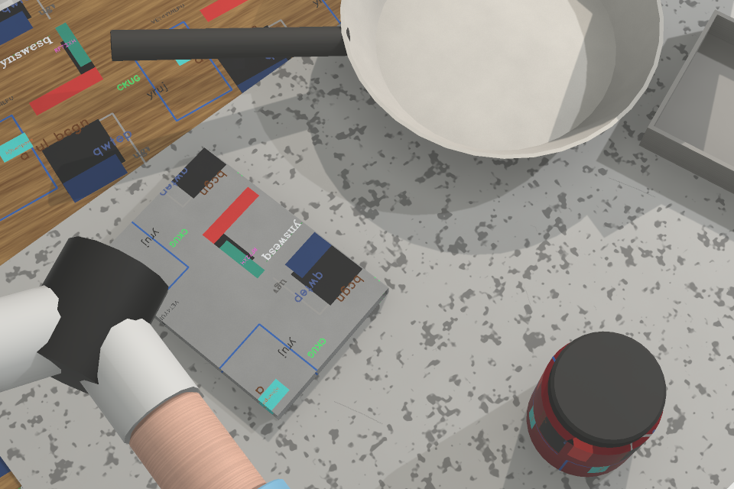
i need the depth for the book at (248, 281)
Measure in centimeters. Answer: 82.5 cm
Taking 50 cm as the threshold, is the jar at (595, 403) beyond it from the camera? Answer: Yes
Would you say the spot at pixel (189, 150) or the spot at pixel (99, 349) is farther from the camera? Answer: The spot at pixel (189, 150)
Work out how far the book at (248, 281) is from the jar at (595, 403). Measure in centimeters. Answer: 26.0 cm
